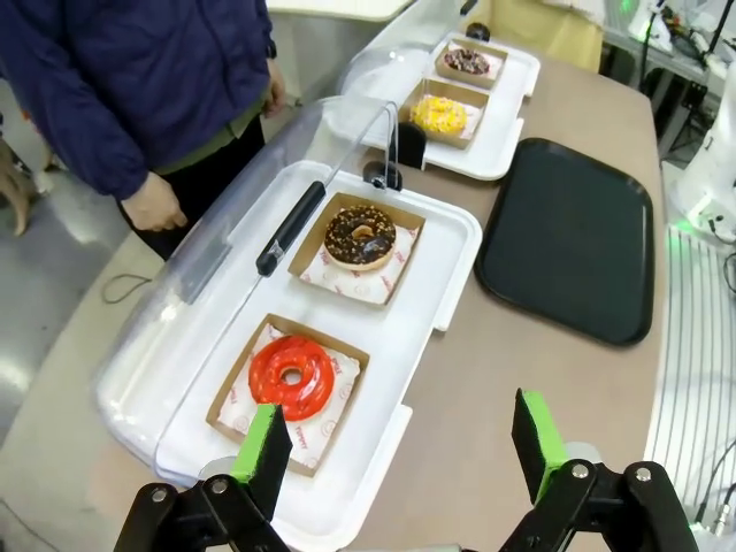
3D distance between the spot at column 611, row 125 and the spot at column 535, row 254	42.0 cm
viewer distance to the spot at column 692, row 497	46.3 cm
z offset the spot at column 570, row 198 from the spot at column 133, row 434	34.3 cm
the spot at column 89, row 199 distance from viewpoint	189.2 cm
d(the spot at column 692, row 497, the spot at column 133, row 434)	77.1 cm
